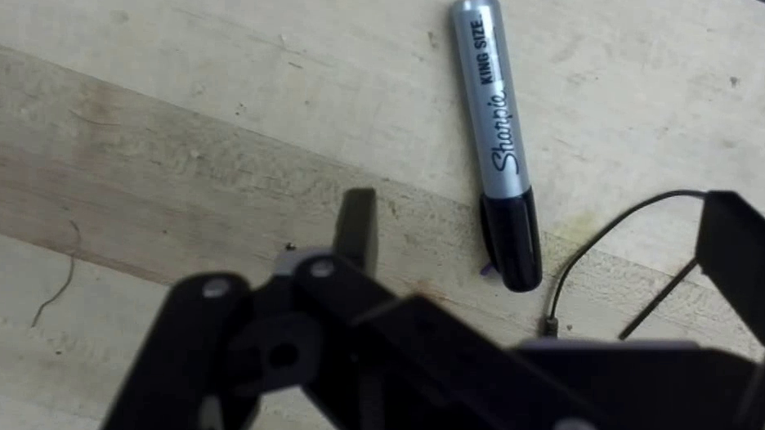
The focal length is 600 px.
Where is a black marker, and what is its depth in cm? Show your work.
Location: (498, 143)
Edges: (475, 147), (520, 140)
Size in pixels = √((520 − 475)² + (147 − 140)²) = 46 px
True size ≈ 2.0 cm
Depth = focal length × true size ÷ size in pixels = 600 × 2.0 ÷ 46 = 26.1 cm
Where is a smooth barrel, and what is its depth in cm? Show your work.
Location: (490, 98)
Edges: (474, 147), (520, 140)
Size in pixels = √((520 − 474)² + (147 − 140)²) = 47 px
True size ≈ 2.1 cm
Depth = focal length × true size ÷ size in pixels = 600 × 2.1 ÷ 47 = 26.8 cm
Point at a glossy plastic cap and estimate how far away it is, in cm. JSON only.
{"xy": [512, 240], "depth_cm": 27.7}
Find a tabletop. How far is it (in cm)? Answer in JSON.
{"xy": [187, 33], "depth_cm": 27.1}
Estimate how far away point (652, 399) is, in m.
0.086
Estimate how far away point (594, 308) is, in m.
0.309
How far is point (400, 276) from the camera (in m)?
0.303
